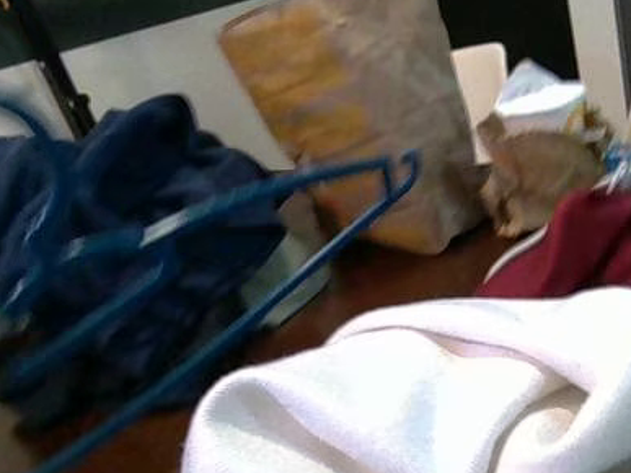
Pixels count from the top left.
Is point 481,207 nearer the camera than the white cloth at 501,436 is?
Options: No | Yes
No
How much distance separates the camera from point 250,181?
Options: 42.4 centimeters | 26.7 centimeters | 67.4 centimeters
67.4 centimeters
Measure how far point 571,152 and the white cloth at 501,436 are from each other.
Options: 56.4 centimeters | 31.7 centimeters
56.4 centimeters
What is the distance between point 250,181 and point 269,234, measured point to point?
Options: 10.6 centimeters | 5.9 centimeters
5.9 centimeters
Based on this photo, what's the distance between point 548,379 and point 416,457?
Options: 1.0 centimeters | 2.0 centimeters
2.0 centimeters
